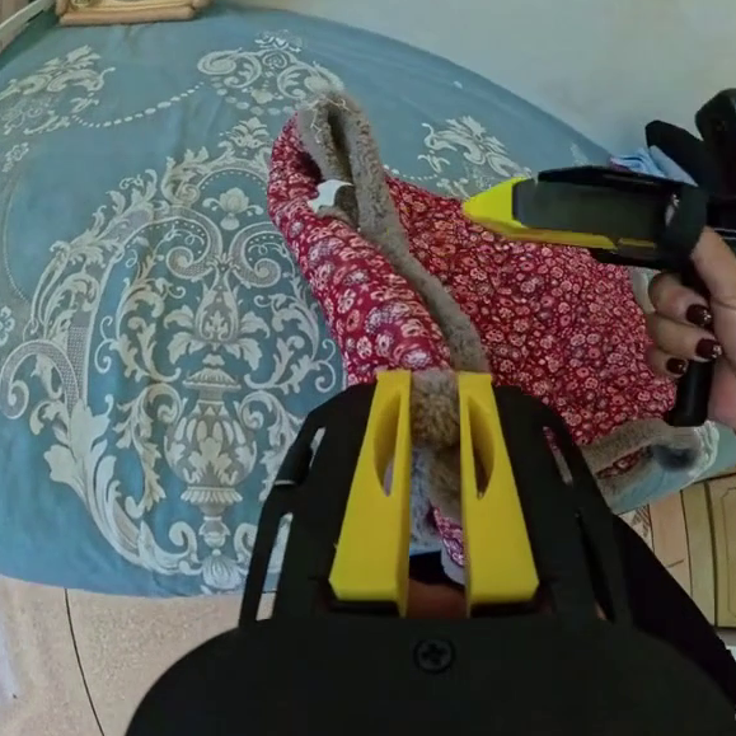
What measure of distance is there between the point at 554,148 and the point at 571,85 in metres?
0.249

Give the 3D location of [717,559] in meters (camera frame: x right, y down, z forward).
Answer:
(1.540, 0.878, 0.938)

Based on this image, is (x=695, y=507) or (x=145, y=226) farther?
(x=695, y=507)

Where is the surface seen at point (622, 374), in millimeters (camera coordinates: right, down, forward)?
(292, 4, 345)

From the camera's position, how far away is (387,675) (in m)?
0.042

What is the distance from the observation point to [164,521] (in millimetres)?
227

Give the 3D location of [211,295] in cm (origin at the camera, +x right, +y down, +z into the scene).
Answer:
(-14.1, -6.4, 30.7)

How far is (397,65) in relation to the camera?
57.7 centimetres

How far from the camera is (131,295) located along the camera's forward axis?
10.94 inches

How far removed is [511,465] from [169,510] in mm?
248

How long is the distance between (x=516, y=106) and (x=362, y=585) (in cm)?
101.3

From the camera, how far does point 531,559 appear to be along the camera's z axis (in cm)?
6.0

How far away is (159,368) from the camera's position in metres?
0.269

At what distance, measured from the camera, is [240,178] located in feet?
1.196

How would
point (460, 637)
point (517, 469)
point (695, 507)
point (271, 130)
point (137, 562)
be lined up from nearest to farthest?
point (460, 637)
point (517, 469)
point (137, 562)
point (271, 130)
point (695, 507)

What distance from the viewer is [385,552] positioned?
67 millimetres

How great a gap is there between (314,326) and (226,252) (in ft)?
0.376

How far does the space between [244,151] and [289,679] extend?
0.475 metres

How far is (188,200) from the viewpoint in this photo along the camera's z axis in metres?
0.334

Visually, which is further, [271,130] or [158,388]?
[271,130]

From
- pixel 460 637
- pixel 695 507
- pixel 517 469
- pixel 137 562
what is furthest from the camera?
pixel 695 507

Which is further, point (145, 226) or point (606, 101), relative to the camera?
point (606, 101)

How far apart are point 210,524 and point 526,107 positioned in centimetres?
106.2
